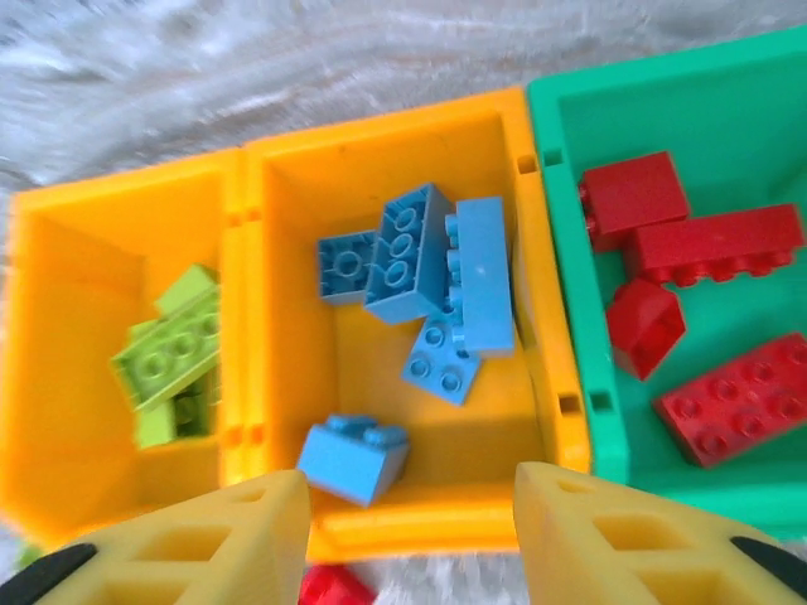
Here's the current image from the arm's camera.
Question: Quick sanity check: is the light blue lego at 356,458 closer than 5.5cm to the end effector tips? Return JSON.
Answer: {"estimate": false}

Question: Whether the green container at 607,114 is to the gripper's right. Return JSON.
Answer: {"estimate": true}

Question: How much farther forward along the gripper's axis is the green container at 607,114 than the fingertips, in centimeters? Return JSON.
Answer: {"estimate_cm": 13.9}

